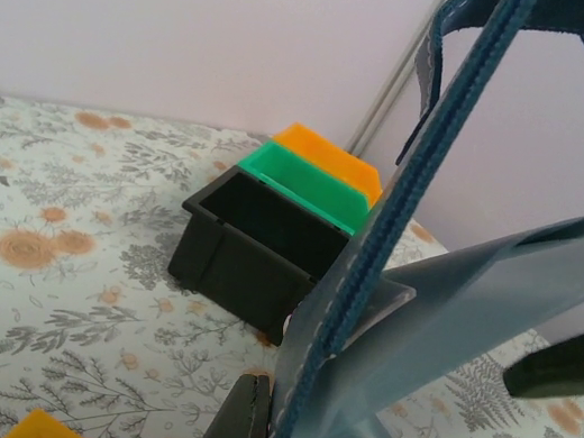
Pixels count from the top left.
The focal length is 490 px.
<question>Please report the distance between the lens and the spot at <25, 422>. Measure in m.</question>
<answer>0.198 meters</answer>
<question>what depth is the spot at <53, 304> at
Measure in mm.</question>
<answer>350 millimeters</answer>
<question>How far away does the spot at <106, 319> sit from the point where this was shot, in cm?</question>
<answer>36.3 centimeters</answer>
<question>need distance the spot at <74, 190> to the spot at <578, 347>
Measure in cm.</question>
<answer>46.7 centimeters</answer>
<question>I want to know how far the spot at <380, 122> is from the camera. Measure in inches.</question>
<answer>38.4 inches</answer>
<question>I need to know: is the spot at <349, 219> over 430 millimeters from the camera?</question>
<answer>yes</answer>
